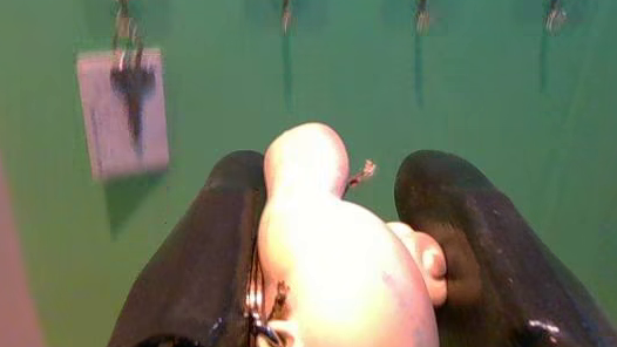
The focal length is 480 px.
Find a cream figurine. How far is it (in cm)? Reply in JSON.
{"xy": [353, 281], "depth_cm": 6.1}
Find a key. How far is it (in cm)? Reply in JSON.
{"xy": [131, 80], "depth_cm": 31.2}
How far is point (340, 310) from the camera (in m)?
0.059
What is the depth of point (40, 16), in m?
0.306
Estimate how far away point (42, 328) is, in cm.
40.5
